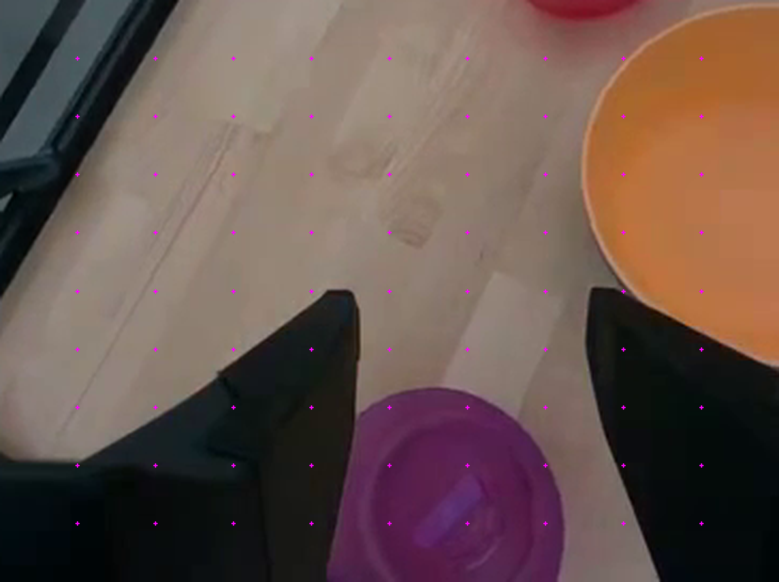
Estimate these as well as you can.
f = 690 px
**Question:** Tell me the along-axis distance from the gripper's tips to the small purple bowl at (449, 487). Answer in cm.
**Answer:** 18.9

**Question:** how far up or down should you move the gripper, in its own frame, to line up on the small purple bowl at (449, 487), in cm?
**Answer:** 20.4 down

